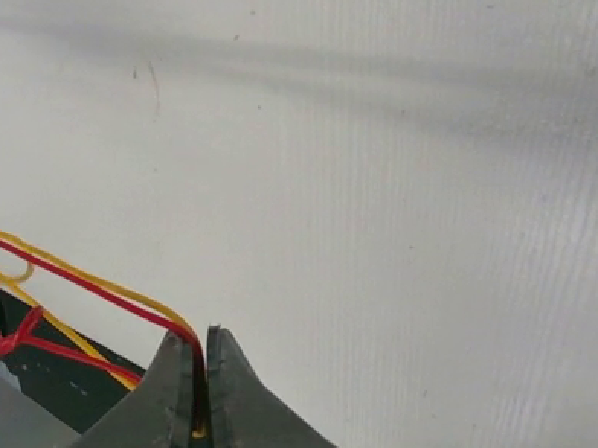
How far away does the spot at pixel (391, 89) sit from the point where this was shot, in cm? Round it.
Around 30 centimeters
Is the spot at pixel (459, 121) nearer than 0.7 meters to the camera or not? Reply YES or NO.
YES
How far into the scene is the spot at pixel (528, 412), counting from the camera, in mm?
Around 318 millimeters
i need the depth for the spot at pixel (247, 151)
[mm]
Around 365 millimeters
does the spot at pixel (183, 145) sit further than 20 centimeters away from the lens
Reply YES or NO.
YES
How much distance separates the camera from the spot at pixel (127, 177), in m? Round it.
Around 0.44 meters
